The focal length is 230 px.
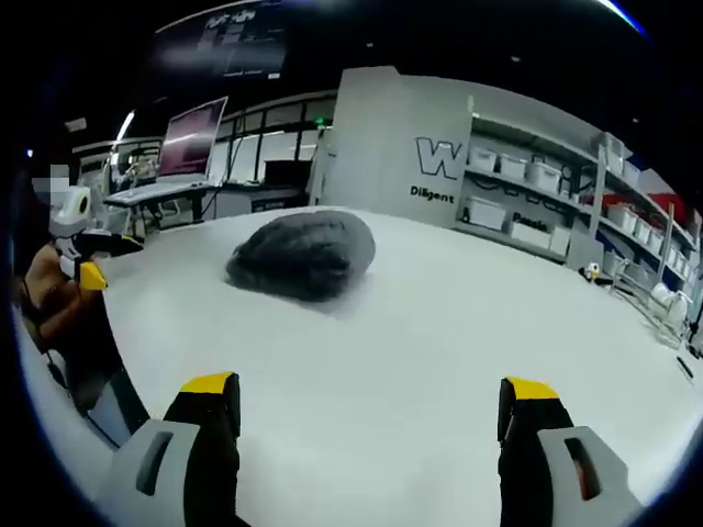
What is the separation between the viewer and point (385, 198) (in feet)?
9.096

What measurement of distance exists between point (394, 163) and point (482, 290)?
2597 mm

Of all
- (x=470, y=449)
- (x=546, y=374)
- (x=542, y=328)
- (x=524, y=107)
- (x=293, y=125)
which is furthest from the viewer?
(x=293, y=125)

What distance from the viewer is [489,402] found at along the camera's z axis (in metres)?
0.156

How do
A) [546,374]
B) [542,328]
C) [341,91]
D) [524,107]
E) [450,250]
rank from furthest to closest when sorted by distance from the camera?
[341,91], [524,107], [450,250], [542,328], [546,374]

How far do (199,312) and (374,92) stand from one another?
3.175 meters

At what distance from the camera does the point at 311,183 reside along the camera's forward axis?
8.449 feet

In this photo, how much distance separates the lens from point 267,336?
0.204 metres

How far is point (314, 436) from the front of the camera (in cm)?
11.9

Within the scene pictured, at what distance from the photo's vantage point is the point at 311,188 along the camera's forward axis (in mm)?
2593

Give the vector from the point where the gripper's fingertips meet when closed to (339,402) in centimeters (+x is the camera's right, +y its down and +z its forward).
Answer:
(-2.9, 3.9, 2.2)

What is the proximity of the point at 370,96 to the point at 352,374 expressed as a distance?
3199 mm

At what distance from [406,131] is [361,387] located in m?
2.939

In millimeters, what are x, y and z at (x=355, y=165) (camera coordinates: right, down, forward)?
(-106, -1361, 2709)

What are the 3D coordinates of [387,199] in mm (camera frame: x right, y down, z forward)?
(291, -914, 2770)

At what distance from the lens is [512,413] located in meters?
0.067

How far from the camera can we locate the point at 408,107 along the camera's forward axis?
2303 mm

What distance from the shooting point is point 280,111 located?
132.02 inches

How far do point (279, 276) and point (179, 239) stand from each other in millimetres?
376

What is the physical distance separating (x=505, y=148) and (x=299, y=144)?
321.6 centimetres

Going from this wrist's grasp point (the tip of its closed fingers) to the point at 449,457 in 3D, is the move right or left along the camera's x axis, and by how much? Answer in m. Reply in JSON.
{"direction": "right", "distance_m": 0.045}

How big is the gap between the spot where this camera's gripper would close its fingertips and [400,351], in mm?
93

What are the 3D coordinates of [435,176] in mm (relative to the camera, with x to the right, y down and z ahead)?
(849, -1147, 2492)

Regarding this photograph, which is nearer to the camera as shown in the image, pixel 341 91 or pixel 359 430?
pixel 359 430

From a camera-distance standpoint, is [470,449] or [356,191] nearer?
[470,449]

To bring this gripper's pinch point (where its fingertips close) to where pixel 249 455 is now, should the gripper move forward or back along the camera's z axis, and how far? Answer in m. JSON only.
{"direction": "back", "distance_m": 0.034}

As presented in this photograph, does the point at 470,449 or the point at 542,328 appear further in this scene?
the point at 542,328
